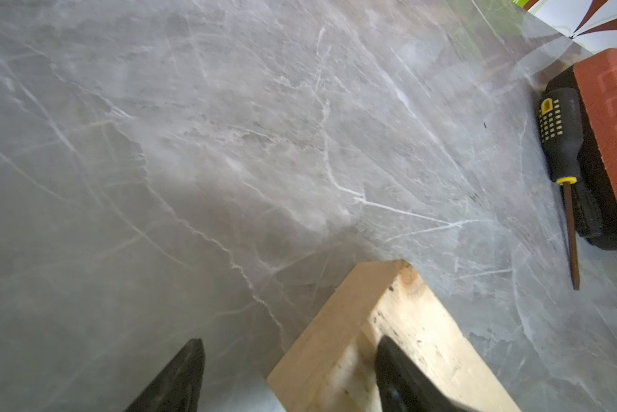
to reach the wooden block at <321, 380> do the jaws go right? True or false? True.
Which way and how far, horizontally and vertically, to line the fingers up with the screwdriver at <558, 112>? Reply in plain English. 27.8 centimetres to the right and 6.3 centimetres up, then it's aligned.
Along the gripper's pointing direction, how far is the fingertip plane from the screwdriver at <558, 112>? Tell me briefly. Roughly 20.5 centimetres ahead of the tips.
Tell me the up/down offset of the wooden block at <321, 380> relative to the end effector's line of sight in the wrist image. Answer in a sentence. Shift 0.4 centimetres down to line up.
